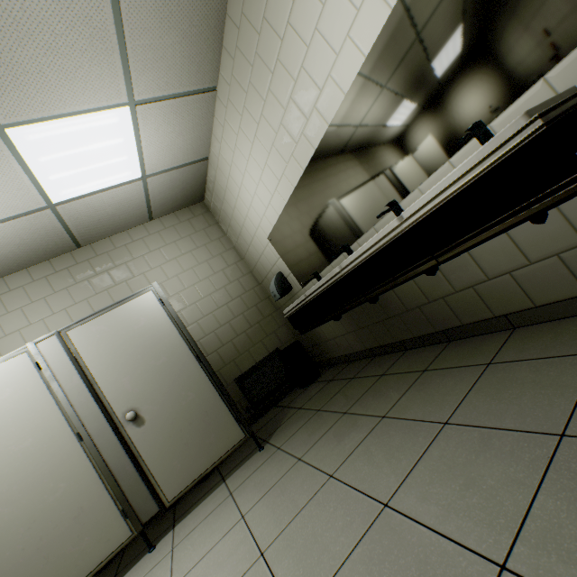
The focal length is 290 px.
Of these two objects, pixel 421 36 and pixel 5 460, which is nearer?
pixel 421 36

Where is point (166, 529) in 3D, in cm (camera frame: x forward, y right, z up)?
(249, -105, -208)

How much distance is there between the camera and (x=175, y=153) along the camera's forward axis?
3480mm

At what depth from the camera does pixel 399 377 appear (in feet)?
7.49

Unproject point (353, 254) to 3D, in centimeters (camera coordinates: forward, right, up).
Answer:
(184, 42, 22)

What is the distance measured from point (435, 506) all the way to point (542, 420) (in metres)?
0.53

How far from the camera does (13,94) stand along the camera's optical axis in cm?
204

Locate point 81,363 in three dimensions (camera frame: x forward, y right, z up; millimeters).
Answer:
(2525, -1811, -659)

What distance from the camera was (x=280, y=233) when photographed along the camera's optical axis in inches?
137

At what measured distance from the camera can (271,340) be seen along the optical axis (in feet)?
14.5

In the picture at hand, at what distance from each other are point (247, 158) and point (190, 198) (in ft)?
5.42

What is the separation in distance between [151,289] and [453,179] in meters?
2.74

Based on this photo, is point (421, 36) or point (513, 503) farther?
point (421, 36)

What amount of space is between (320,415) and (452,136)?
7.65 ft

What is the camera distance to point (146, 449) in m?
2.48

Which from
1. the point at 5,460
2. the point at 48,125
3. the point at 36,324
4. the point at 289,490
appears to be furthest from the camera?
the point at 36,324

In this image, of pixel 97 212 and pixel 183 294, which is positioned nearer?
pixel 97 212

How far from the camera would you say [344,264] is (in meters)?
1.96

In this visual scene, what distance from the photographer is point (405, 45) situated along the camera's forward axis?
158 centimetres

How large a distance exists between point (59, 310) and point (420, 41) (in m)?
4.43

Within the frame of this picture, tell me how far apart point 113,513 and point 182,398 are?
3.07ft

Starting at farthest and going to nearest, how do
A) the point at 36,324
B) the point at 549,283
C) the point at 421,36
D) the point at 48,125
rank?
1. the point at 36,324
2. the point at 48,125
3. the point at 549,283
4. the point at 421,36

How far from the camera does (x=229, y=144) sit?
339 cm
